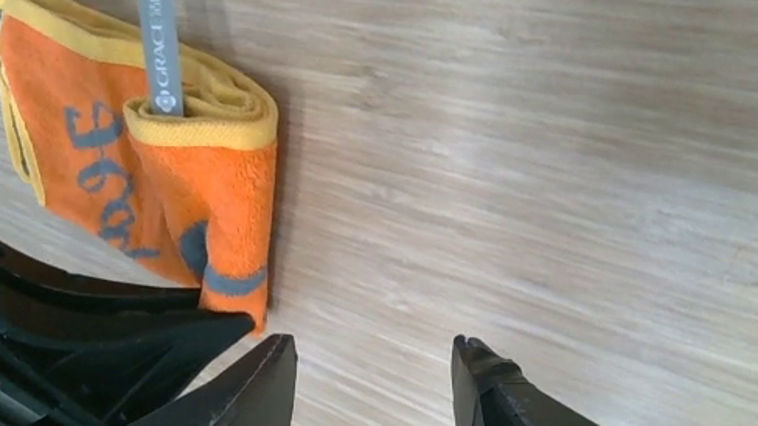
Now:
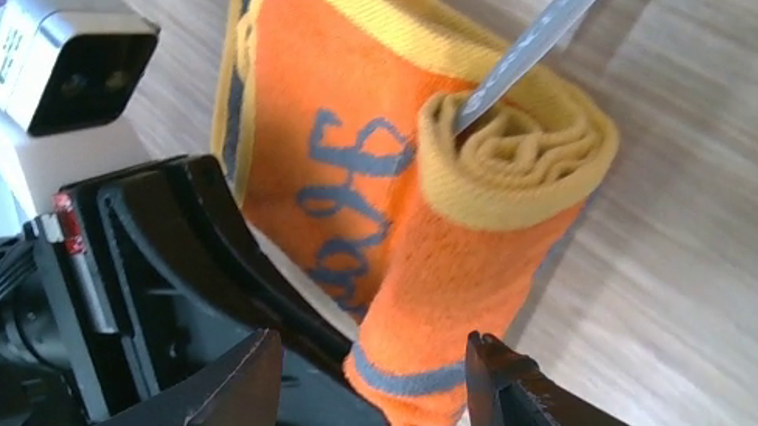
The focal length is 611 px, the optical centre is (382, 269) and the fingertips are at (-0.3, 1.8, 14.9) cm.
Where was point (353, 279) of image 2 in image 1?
[126, 228]
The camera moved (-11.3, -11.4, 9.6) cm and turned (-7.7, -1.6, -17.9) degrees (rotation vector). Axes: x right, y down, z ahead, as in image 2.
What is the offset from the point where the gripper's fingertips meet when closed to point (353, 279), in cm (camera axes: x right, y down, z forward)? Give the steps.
Match in image 1: (126, 228)
Lens distortion: small
Corrected for the turn = (126, 228) rotated by (7.7, 1.6, 17.9) degrees = (177, 70)
Disparity in y = 70 - 279 = -209 px
Pixels from centre = 70 - 269 = -199 px
Depth = (focal length · move down - pixels from centre · move ahead) / disparity = (611 · (-11.4) - (-199) · 9.6) / (-209) = (-6965.4 - (-1910.4)) / (-209) = -5055 / (-209) = 24.2 cm
Right of the camera = (x - centre x) · depth / focal length = (353 - 382) · 24.2 / 611 = -1.1 cm
Down from the camera = (y - centre y) · depth / focal length = (279 - 269) · 24.2 / 611 = 0.4 cm
From the fingertips = (right, down, depth) - fingertips = (-1.1, 0.4, 24.2) - (-0.3, 1.8, 14.9) = (-0.8, -1.4, 9.3) cm
Would closing now pinch that exact spot? no
